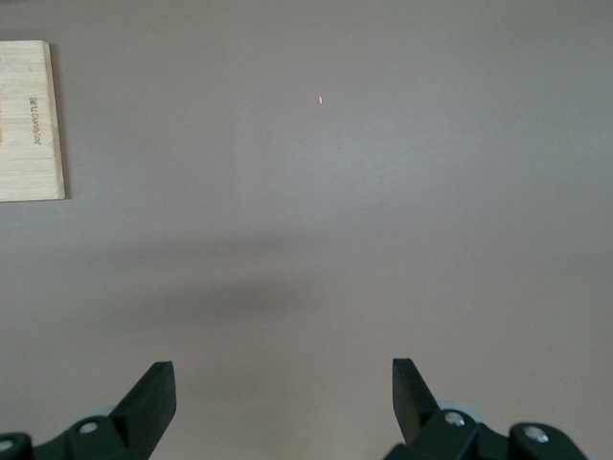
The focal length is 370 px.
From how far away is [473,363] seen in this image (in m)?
0.625

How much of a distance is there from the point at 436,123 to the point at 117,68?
50.3 cm

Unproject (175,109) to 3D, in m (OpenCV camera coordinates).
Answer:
(-0.208, -0.190, 0.576)

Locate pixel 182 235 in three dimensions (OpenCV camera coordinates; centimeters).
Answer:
(-20.4, 0.6, 59.8)

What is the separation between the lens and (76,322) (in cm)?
61.3

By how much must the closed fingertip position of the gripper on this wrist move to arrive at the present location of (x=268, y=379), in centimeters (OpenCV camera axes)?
(-5.7, 19.2, 46.2)

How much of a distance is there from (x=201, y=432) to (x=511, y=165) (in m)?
0.684

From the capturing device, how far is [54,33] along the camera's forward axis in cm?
56.1

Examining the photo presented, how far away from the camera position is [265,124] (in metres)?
0.579

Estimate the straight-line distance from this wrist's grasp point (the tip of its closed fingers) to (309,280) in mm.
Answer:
444

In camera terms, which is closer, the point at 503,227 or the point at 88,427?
the point at 88,427

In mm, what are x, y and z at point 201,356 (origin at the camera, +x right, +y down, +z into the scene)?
(-180, 209, 621)

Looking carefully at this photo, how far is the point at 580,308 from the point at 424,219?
307 mm

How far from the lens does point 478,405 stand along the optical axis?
0.633 m

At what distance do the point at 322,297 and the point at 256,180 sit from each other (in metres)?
0.218

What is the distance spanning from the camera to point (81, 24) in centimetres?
56.0

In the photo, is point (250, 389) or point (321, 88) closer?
point (321, 88)

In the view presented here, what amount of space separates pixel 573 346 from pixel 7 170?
3.153ft

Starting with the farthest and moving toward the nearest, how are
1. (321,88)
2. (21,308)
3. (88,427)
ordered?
(21,308) → (321,88) → (88,427)

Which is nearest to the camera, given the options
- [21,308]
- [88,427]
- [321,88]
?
[88,427]

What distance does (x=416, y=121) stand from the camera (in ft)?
1.901

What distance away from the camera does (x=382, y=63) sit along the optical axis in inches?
22.42

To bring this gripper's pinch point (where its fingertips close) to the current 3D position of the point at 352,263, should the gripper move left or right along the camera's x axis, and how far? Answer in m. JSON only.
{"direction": "right", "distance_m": 0.082}

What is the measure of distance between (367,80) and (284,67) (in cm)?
12.9

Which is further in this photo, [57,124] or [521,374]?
[521,374]

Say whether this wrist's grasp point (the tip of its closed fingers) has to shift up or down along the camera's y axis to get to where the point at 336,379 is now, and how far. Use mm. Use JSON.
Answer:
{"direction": "down", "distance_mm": 192}

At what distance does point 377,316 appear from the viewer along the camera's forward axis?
0.615 m
